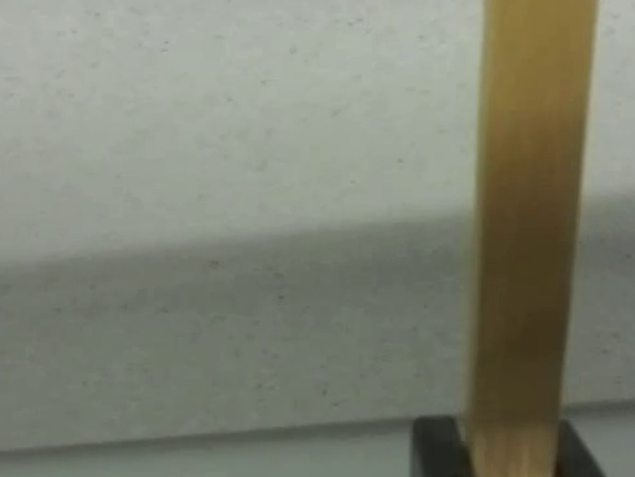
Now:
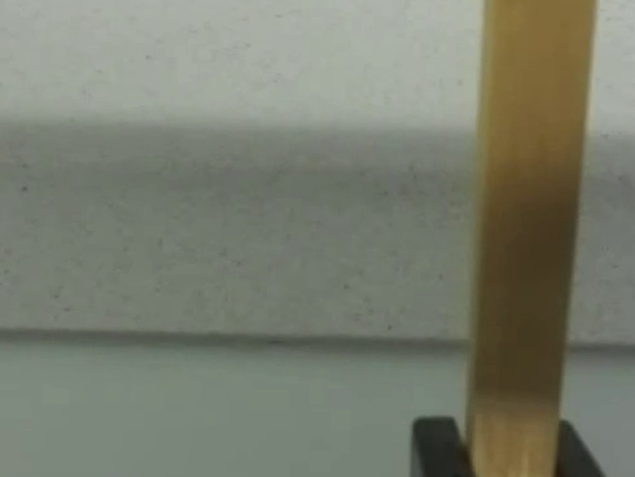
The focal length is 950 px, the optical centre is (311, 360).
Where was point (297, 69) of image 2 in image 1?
hidden
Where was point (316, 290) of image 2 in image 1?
[573, 359]
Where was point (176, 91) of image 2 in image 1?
[427, 188]
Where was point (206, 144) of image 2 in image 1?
[451, 233]
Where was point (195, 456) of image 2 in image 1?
out of view
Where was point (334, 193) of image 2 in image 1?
[579, 263]
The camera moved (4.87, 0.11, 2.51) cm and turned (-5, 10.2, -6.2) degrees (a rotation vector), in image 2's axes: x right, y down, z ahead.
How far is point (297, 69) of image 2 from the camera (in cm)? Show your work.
Match in image 1: hidden, so can't triangulate
Estimated depth ≈ 42.9 cm
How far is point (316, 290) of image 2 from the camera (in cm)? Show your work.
Match in image 1: (573, 359)
Lens distortion: small
Corrected for the turn = (573, 359) rotated by (5, -10.2, 6.2) degrees = (401, 296)
Shift in x = 401 − 316 = 85 px
Pixels from centre = 401 − 311 = 90 px
Depth = (focal length × move right − pixels from centre × move ahead) / shift = (950 × 4.87 − 90 × 2.51) / 85 = (4626.5 − 225.9) / 85 = 4400.6 / 85 = 51.8 cm
